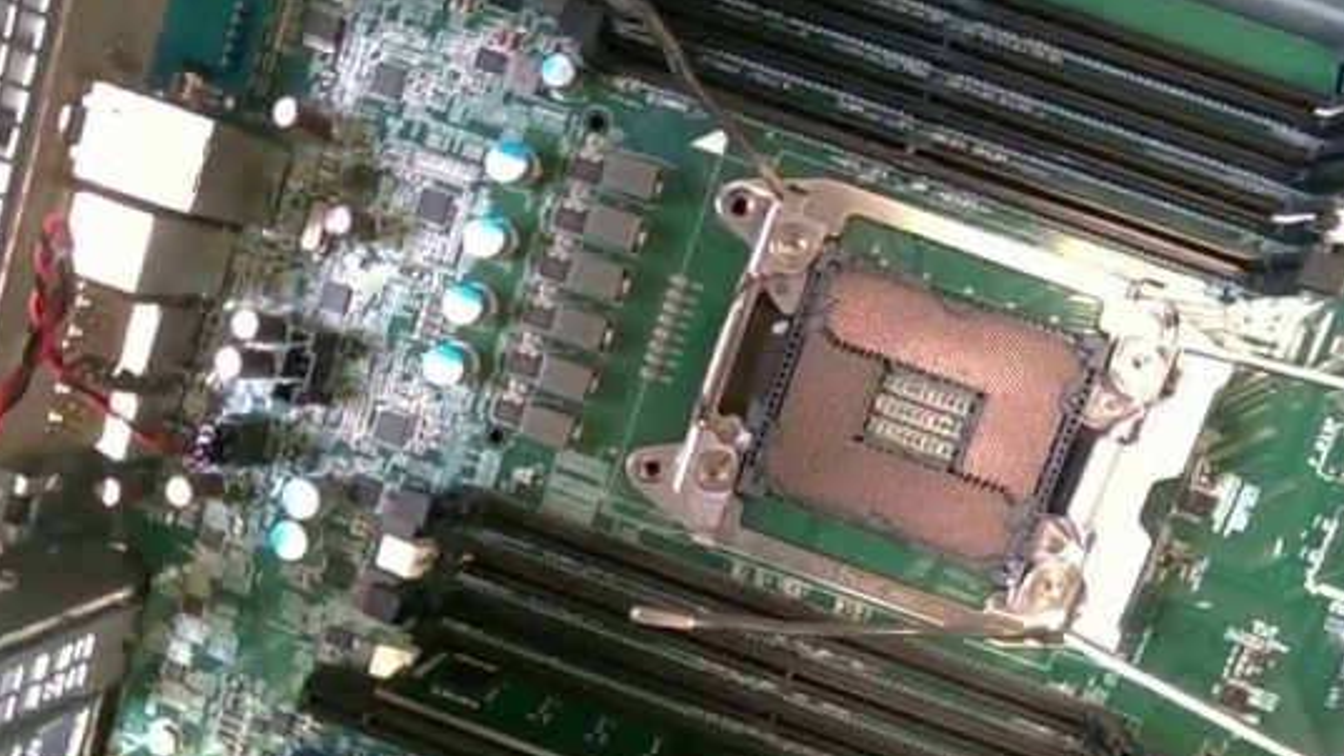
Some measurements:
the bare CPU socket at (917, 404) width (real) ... 0.059m.
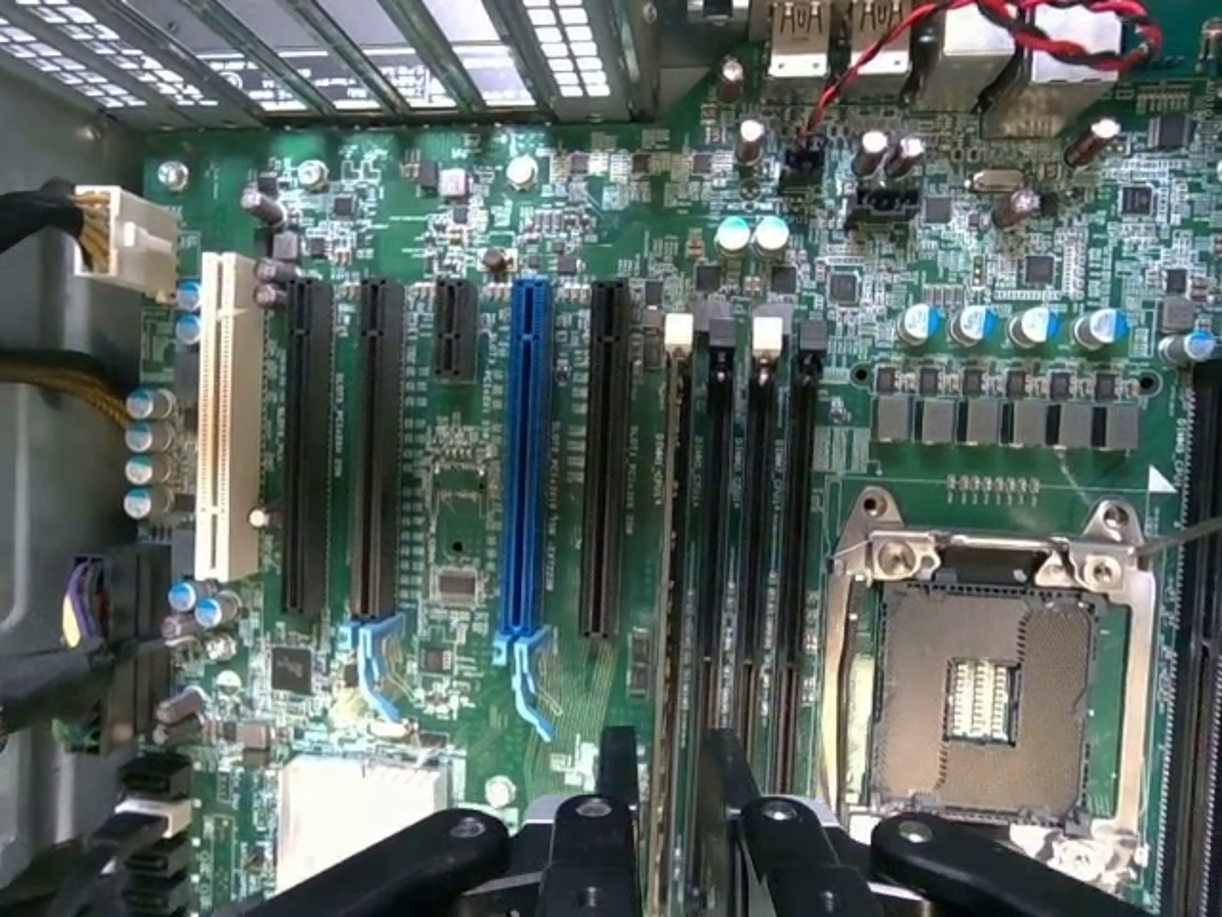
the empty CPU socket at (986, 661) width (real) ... 0.048m.
